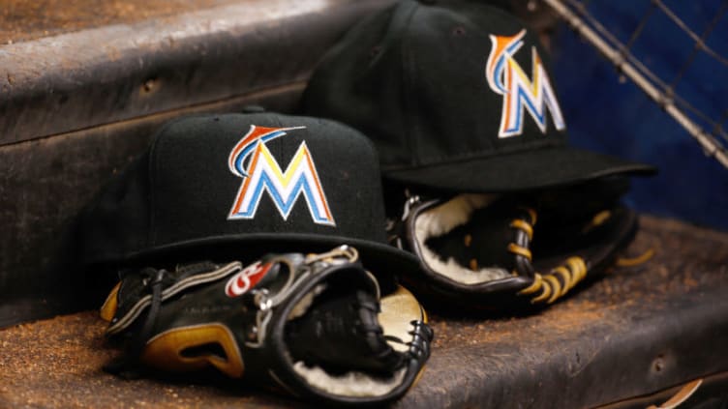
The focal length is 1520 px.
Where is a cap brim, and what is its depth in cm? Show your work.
Location: (279, 245)
Opposite edges: (102, 262), (415, 256)
Span in the image = √((415 − 102)² + (262 − 256)²) = 313 px
Actual span ≈ 20.3 cm
Depth = focal length × actual span ÷ span in the image = 1520 × 20.3 ÷ 313 = 98.6 cm
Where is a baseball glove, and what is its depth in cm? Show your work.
Location: (513, 243)
Opposite edges: (397, 245), (635, 225)
Span in the image = √((635 − 397)² + (245 − 225)²) = 239 px
Actual span ≈ 17.4 cm
Depth = focal length × actual span ÷ span in the image = 1520 × 17.4 ÷ 239 = 110.7 cm
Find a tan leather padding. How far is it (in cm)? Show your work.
Location: (194, 338)
Opposite edges: (144, 348), (239, 351)
Span in the image = √((239 − 144)² + (351 − 348)²) = 95 px
Actual span ≈ 5.8 cm
Depth = focal length × actual span ÷ span in the image = 1520 × 5.8 ÷ 95 = 92.8 cm
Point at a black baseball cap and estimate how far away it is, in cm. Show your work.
Location: (244, 193)
Opposite edges: (84, 211), (380, 185)
Span in the image = √((380 − 84)² + (211 − 185)²) = 297 px
Actual span ≈ 19.6 cm
Depth = focal length × actual span ÷ span in the image = 1520 × 19.6 ÷ 297 = 100.3 cm
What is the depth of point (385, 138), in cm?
111.4
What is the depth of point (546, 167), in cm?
110.0
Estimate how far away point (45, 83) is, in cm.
104.5
